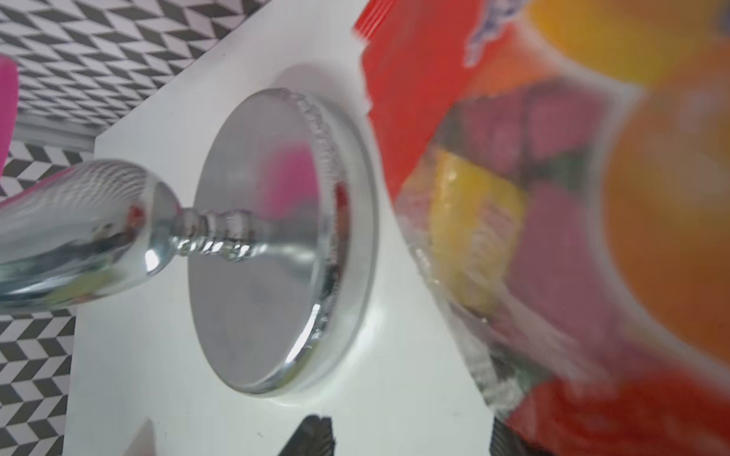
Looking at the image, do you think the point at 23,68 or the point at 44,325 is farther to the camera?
the point at 44,325

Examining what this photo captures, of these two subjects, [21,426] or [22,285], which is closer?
[22,285]

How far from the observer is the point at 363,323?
17.1 cm

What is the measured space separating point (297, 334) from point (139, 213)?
0.08 metres

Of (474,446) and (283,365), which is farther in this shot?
(283,365)

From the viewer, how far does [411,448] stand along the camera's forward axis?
0.15 meters

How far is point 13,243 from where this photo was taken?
0.446 ft

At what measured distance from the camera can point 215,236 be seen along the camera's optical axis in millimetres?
182

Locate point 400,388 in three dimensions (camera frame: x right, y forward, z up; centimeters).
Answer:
(1.4, 15.6, -5.7)

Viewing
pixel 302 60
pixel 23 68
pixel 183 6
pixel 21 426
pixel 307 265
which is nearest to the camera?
pixel 307 265

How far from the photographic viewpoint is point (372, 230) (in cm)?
17.1

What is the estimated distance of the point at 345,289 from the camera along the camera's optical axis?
0.17 m

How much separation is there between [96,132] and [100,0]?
28.1 cm

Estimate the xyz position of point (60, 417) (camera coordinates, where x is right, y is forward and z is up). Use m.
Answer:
(-0.426, 0.594, -0.244)

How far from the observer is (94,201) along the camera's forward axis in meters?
0.14

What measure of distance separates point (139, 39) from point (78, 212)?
9.42 inches

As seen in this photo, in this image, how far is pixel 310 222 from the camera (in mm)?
173

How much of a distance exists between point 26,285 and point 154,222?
0.04 metres

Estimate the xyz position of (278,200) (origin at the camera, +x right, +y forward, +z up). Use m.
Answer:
(-0.039, 0.187, 0.012)

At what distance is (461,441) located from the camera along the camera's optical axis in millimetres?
136

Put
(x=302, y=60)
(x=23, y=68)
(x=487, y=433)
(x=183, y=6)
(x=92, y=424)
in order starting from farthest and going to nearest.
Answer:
(x=92, y=424), (x=23, y=68), (x=183, y=6), (x=302, y=60), (x=487, y=433)

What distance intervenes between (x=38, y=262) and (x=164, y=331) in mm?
202

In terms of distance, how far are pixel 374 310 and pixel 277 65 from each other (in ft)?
0.53
